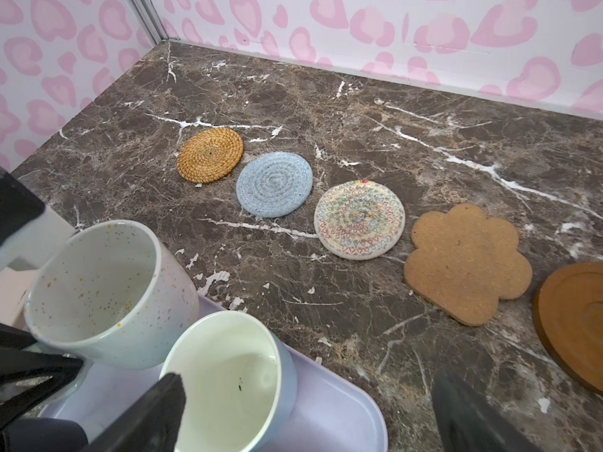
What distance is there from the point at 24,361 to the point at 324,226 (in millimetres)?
264

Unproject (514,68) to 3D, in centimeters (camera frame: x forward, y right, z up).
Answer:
(38.8, 30.1, 20.7)

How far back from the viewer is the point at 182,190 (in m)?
0.414

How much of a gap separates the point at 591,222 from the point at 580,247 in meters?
0.034

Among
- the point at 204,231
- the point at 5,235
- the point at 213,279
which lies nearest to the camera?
the point at 5,235

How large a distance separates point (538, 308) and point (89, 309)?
0.395 metres

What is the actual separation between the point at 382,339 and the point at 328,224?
0.433 ft

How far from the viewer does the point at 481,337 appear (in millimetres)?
256

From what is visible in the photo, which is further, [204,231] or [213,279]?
[204,231]

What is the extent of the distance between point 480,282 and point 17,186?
34.7cm

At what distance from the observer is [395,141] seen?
0.389 meters

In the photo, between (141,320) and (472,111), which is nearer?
(141,320)

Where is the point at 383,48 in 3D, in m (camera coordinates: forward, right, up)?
(0.459, 0.135, 0.274)

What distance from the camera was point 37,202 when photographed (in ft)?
0.446

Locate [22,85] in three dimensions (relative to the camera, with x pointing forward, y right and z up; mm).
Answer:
(538, -529, 250)

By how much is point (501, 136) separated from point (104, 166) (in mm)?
603

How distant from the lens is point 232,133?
0.450 meters

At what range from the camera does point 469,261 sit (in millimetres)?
286

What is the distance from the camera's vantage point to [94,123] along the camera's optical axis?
1.774 feet

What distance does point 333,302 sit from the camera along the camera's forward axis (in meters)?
0.296

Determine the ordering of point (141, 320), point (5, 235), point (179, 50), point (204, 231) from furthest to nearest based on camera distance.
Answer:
point (179, 50), point (204, 231), point (141, 320), point (5, 235)

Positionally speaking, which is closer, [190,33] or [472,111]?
[472,111]

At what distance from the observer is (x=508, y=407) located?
22.8cm
